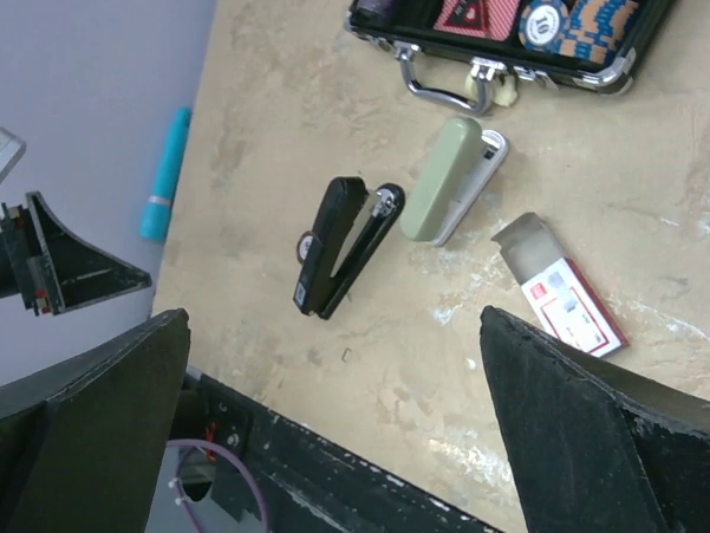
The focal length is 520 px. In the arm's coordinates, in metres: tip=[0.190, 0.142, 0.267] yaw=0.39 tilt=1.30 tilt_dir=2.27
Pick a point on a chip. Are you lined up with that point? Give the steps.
Chip: pixel (546, 12)
Spot straight below the gripper: (634, 396)
Offset right in the picture ≈ 0.005 m (as if seen from straight overhead; perspective puts the point's pixel left of the landing spot)
Offset up in the picture ≈ 0.267 m
Picture right, in the arm's axes = (cos(yaw), sin(yaw)) = (cos(0.39), sin(0.39)) = (0.925, 0.380)
Picture up, in the arm's axes = (-sin(yaw), cos(yaw)) = (-0.380, 0.925)
Move = offset right × picture right + offset up × picture up = 0.005 × (0.925, 0.380) + 0.267 × (-0.380, 0.925) = (-0.097, 0.249) m
Goal = tip + move = (0.190, 0.142) + (-0.097, 0.249) = (0.093, 0.391) m
Distance to move = √((-0.097)² + 0.249²) = 0.267 m
Lined up (within 0.02 m)? 0.267 ≥ 0.02, so no
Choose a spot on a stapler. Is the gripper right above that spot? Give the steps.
Stapler: pixel (327, 278)
Spot straight below the gripper: (634, 396)
Offset right in the picture ≈ -0.237 m
Offset up in the picture ≈ 0.121 m
Picture right, in the arm's axes = (cos(yaw), sin(yaw)) = (cos(0.39), sin(0.39)) = (0.925, 0.380)
Picture up, in the arm's axes = (-sin(yaw), cos(yaw)) = (-0.380, 0.925)
Move = offset right × picture right + offset up × picture up = -0.237 × (0.925, 0.380) + 0.121 × (-0.380, 0.925) = (-0.265, 0.022) m
Goal = tip + move = (0.190, 0.142) + (-0.265, 0.022) = (-0.075, 0.164) m
Distance to move = √((-0.265)² + 0.022²) = 0.266 m
Lined up (within 0.02 m)? 0.266 ≥ 0.02, so no
